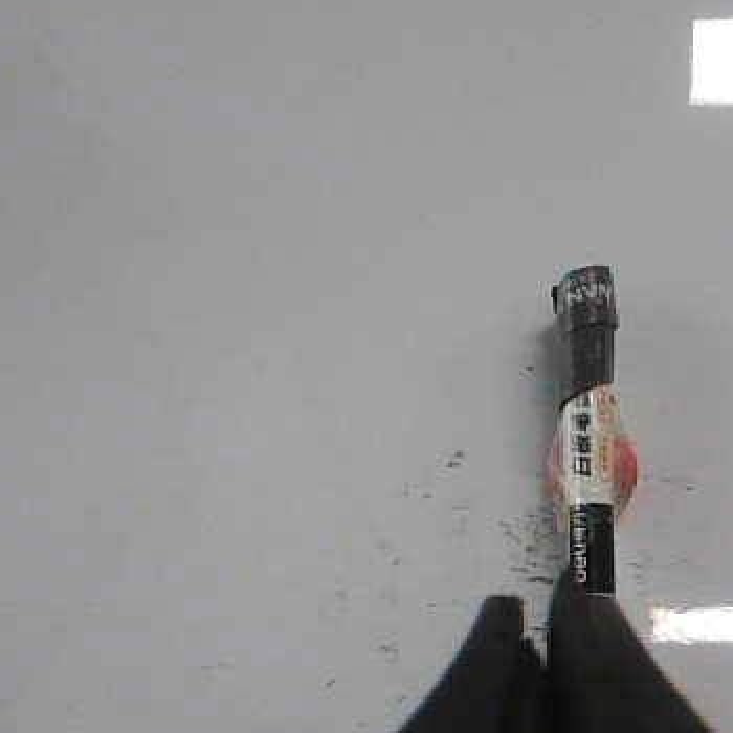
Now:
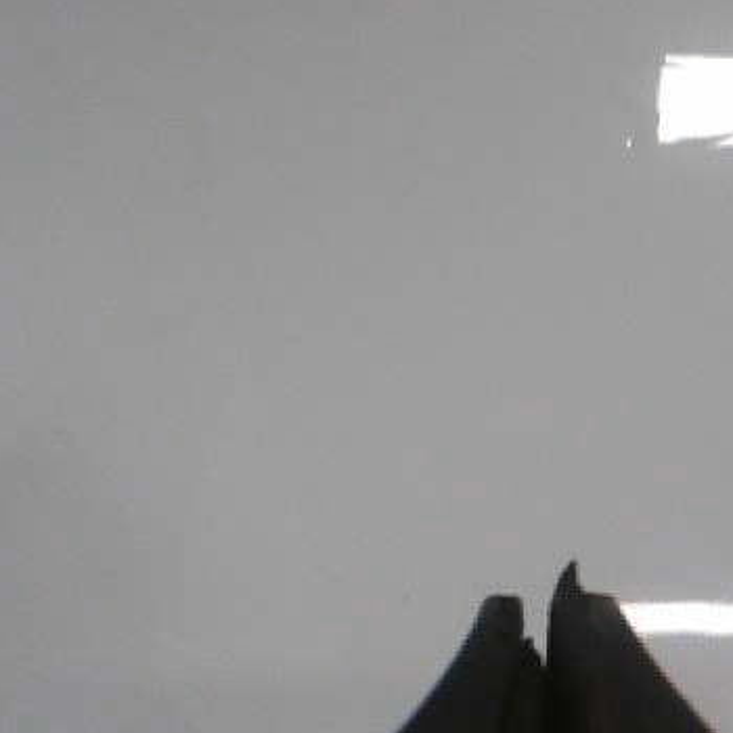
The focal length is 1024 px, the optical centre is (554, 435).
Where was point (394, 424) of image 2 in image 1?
[409, 29]
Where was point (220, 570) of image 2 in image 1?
[208, 186]
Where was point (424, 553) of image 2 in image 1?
[443, 165]
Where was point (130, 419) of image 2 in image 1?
[108, 31]
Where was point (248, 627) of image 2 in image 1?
[239, 245]
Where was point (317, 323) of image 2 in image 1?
out of view
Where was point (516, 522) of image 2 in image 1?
[551, 131]
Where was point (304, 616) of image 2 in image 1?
[304, 233]
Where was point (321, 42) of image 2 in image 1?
out of view
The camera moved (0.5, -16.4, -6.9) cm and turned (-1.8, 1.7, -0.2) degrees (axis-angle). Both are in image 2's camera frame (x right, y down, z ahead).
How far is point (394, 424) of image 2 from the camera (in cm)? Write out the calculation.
Match in image 1: (409, 29)
Lens distortion: small
With the camera's turn undone = (409, 29) rotated by (1.8, -1.7, 0.2) degrees = (377, -11)
Disparity in y = -11 − 424 = -435 px
Pixels from centre = -11 − 435 = -446 px
Depth = (focal length × move down − pixels from centre × move ahead) ÷ disparity = (1024 × (-16.4) − (-446) × (-6.9)) ÷ (-435) = (-16793.6 − 3077.4) ÷ (-435) = -19871 ÷ (-435) = 45.7 cm
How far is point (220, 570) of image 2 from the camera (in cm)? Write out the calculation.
Match in image 1: (208, 186)
Lens distortion: small
With the camera's turn undone = (208, 186) rotated by (1.8, -1.7, 0.2) degrees = (172, 148)
Disparity in y = 148 − 570 = -422 px
Pixels from centre = 148 − 435 = -287 px
Depth = (focal length × move down − pixels from centre × move ahead) ÷ disparity = (1024 × (-16.4) − (-287) × (-6.9)) ÷ (-422) = (-16793.6 − 1980.3) ÷ (-422) = -18773.9 ÷ (-422) = 44.5 cm
